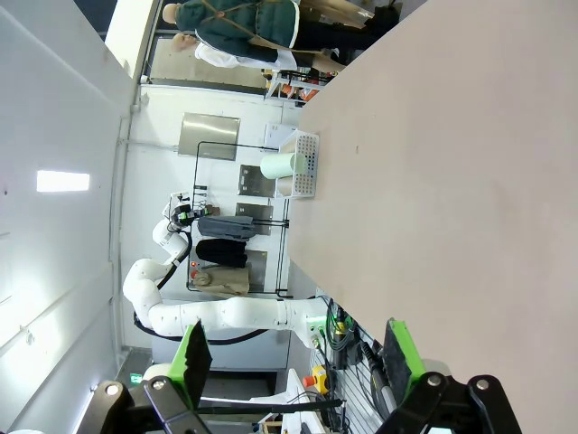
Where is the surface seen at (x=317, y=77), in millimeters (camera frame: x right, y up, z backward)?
(272, 1503, -3027)

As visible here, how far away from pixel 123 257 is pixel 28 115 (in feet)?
8.656

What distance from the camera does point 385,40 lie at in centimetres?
57.5

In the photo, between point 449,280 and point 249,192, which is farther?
point 249,192

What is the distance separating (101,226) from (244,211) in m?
1.819

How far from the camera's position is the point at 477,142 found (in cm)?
34.9

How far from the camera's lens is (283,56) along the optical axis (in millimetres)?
2199

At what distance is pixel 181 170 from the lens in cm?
399.6

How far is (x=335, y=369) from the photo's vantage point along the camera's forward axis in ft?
3.303

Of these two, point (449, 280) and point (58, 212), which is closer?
point (449, 280)

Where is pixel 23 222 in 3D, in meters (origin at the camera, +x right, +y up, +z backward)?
(-1.778, 0.040, -1.677)

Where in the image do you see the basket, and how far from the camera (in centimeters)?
(305,165), 94.9 centimeters

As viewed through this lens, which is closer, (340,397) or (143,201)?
(340,397)

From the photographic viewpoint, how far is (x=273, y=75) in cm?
296.2

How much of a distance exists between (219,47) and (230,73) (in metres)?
2.564

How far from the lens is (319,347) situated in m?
1.088

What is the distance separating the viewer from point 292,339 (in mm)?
4245

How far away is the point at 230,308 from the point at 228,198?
324.7cm
